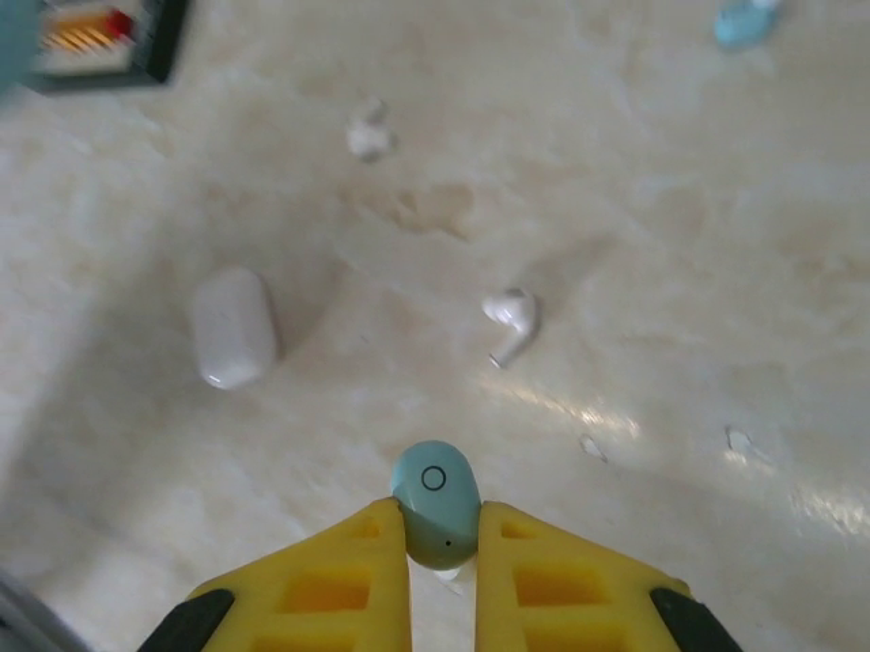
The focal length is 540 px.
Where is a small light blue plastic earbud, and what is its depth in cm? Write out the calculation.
Location: (435, 493)
Endpoints: (421, 441), (456, 568)
Apparent size = √((456 - 421)² + (568 - 441)²) = 132 px
Real size ≈ 2.2 cm
Depth = focal length × real size / apparent size = 540 × 2.2 / 132 = 9.0 cm
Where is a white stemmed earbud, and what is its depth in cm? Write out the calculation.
Location: (510, 319)
Endpoints: (507, 290), (519, 351)
Apparent size = √((519 - 507)² + (351 - 290)²) = 62 px
Real size ≈ 2.7 cm
Depth = focal length × real size / apparent size = 540 × 2.7 / 62 = 23.5 cm
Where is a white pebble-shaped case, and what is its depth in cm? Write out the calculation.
Location: (234, 328)
Endpoints: (221, 272), (243, 384)
Apparent size = √((243 - 221)² + (384 - 272)²) = 114 px
Real size ≈ 6.0 cm
Depth = focal length × real size / apparent size = 540 × 6.0 / 114 = 28.4 cm
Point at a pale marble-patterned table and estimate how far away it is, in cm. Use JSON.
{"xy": [653, 204], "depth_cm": 21.5}
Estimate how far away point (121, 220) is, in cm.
34.6
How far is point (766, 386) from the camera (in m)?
0.19
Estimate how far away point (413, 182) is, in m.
0.26
